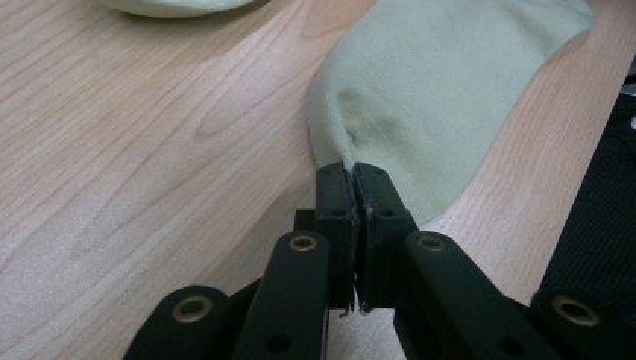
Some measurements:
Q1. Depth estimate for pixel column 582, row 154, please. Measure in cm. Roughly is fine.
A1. approximately 14 cm

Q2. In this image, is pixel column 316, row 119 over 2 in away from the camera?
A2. yes

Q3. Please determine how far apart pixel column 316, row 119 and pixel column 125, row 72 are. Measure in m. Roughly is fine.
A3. approximately 0.07 m

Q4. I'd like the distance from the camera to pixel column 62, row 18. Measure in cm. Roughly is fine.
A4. approximately 12 cm

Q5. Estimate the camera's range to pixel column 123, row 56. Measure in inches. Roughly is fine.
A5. approximately 5 in

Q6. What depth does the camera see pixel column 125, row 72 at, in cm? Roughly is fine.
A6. approximately 11 cm

